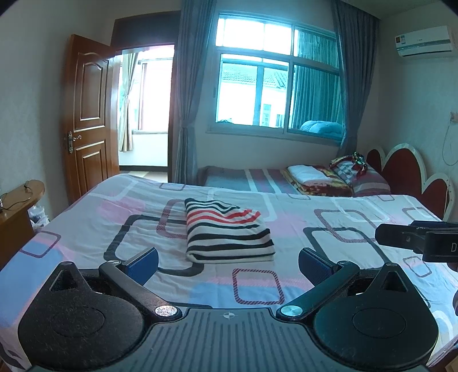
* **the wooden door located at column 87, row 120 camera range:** 1.60 m
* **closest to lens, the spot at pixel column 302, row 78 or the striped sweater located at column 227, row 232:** The striped sweater located at column 227, row 232
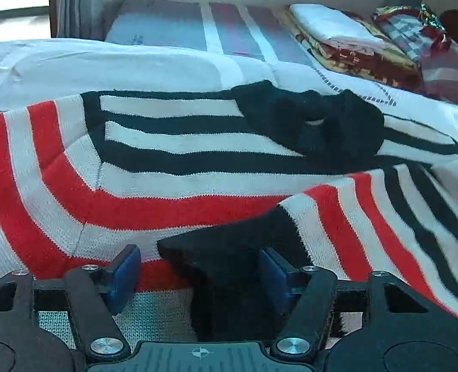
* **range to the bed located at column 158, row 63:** 0.28 m
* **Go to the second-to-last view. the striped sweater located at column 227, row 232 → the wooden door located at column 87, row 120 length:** 1.89 m
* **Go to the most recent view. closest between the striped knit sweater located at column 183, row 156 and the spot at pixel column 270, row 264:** The spot at pixel column 270, row 264
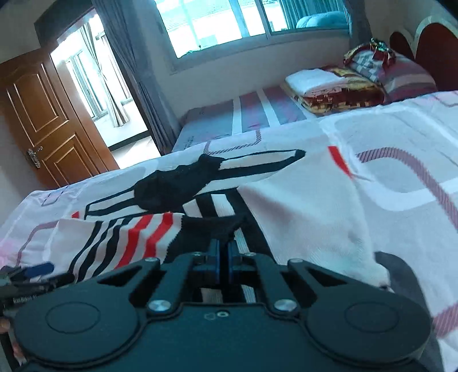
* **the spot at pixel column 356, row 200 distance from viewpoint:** 0.19 m
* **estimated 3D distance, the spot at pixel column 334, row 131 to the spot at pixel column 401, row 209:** 0.18 m
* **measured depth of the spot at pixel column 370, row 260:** 0.14 m
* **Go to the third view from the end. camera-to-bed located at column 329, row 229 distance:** 0.69 m
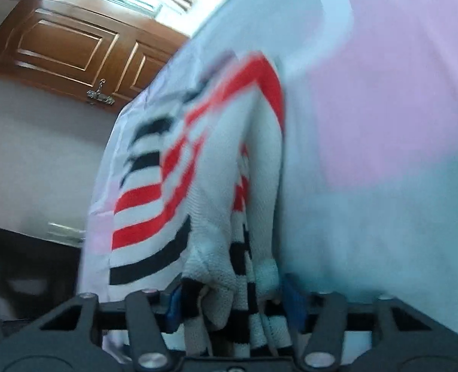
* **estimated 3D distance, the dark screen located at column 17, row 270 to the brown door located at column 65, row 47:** 1.41 m
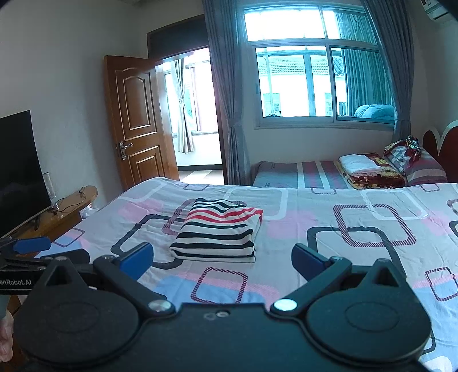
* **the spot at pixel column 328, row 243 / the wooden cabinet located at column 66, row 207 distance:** 1.55 m
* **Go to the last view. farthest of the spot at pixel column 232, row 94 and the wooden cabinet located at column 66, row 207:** The spot at pixel column 232, row 94
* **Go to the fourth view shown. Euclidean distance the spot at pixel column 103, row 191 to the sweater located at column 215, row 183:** 0.52 m
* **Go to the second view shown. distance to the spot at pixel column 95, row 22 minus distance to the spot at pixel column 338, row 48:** 0.27 m
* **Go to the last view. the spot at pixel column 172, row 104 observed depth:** 3.68 m
